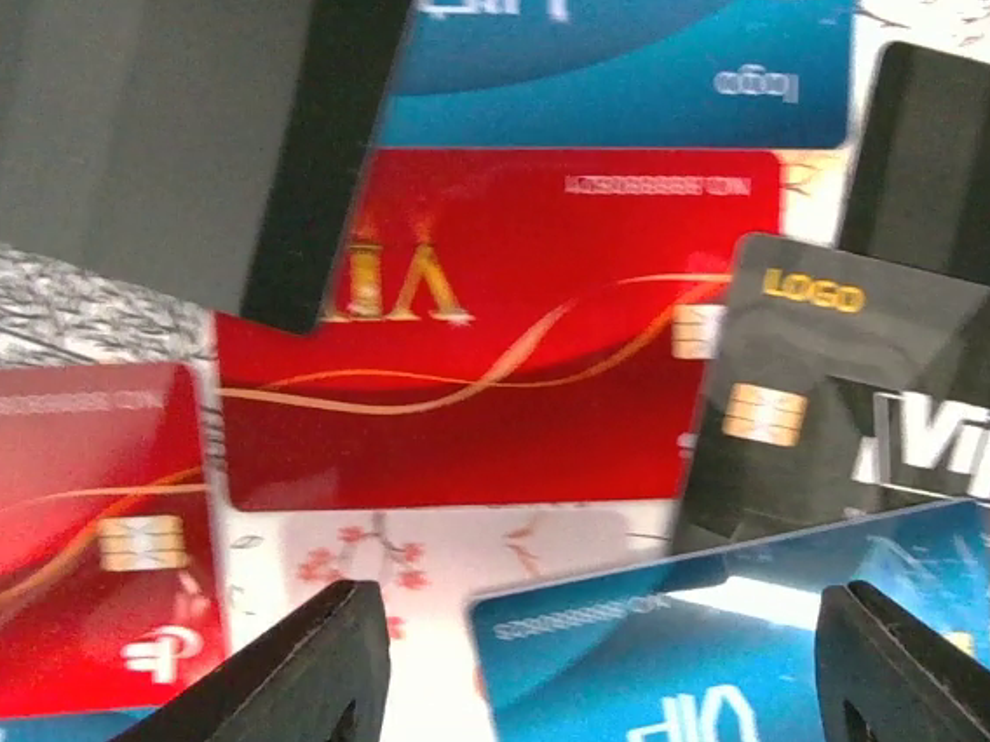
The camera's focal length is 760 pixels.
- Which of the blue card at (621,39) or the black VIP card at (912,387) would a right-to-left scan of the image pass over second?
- The blue card.
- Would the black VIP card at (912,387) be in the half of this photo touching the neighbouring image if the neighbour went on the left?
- No.
